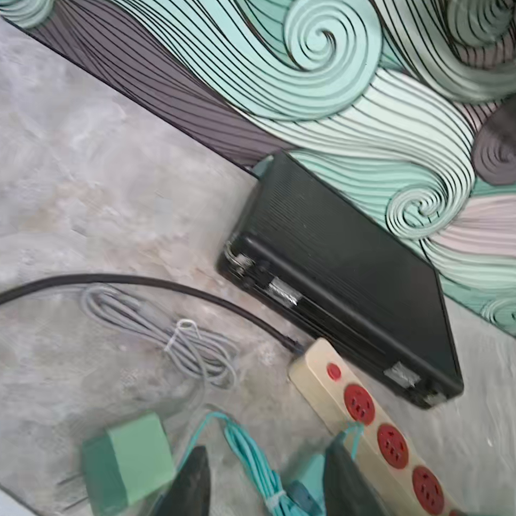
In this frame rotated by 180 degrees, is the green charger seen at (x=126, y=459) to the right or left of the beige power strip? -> right
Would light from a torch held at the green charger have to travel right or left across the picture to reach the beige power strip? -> right
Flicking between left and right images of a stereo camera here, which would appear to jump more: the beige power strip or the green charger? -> the green charger
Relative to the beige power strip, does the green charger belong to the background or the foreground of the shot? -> the foreground
